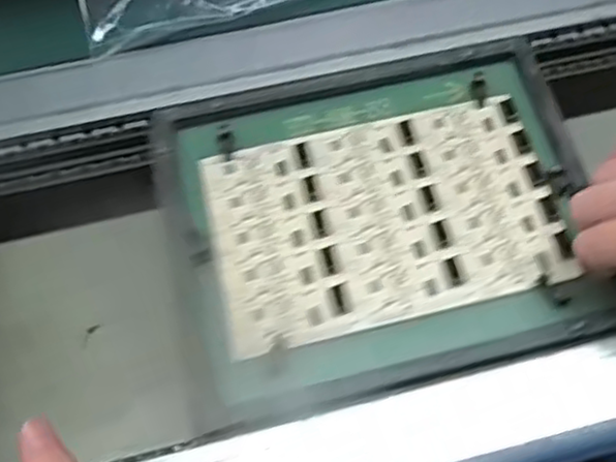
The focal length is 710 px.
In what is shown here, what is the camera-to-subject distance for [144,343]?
516 millimetres

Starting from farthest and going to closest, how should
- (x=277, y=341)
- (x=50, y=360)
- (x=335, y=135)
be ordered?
1. (x=50, y=360)
2. (x=335, y=135)
3. (x=277, y=341)

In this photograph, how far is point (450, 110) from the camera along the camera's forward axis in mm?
438

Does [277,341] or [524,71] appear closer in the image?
[277,341]

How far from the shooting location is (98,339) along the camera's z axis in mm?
517

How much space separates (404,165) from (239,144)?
10.1 cm

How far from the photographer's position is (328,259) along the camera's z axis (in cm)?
39.9

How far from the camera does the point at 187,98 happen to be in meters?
0.456

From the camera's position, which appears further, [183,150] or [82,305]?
[82,305]

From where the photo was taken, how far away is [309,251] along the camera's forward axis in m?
0.402

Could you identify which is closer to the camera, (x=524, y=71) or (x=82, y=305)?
(x=524, y=71)

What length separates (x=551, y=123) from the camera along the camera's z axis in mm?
427

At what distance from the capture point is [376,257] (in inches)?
15.67

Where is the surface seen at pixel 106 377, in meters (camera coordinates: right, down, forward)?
(-0.136, 0.101, 0.504)

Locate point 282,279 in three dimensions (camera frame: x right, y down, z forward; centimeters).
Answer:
(-1.3, 2.7, 39.5)

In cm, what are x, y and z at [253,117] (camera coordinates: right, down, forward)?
(-3.3, -7.0, 44.9)

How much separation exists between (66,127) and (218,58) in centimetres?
10.2

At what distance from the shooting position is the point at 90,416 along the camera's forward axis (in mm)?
489

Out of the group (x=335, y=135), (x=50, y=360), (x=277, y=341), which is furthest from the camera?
(x=50, y=360)

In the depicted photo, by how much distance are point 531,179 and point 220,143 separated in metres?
0.188

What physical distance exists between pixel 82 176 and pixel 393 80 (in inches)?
8.42

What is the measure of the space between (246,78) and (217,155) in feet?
0.192

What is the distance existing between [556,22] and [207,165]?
0.814 ft
